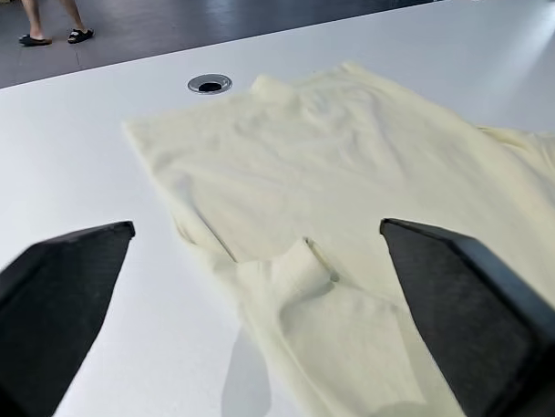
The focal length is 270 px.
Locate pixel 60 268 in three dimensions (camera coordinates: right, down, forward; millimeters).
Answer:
(-51, 14, 65)

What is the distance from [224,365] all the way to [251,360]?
0.049 feet

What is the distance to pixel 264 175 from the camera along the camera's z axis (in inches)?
10.43

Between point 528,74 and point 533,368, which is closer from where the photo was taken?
point 533,368

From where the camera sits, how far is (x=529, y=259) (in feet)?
0.644

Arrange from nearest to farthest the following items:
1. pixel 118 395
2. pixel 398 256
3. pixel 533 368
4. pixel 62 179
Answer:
pixel 533 368, pixel 398 256, pixel 118 395, pixel 62 179

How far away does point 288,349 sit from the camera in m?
0.156

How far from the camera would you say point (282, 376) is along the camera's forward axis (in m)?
0.147

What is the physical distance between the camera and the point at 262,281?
0.186 meters

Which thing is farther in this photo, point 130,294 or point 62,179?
point 62,179

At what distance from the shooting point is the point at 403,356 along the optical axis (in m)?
0.152

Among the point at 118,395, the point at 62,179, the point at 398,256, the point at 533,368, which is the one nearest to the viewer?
the point at 533,368

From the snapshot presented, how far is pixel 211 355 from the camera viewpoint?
0.156m

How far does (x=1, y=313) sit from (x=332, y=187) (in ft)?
0.756

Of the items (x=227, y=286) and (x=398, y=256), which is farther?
(x=227, y=286)

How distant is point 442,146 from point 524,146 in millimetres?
88

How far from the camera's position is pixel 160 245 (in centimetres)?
21.0

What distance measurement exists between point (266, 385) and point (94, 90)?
1.388ft

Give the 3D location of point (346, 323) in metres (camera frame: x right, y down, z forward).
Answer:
(0.042, 0.070, 0.165)

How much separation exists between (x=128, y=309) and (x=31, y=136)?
27.0cm

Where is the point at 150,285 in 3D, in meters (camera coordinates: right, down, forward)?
(-0.087, 0.053, 0.187)

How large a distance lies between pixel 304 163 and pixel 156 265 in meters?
0.164

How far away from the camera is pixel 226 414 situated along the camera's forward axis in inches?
5.36
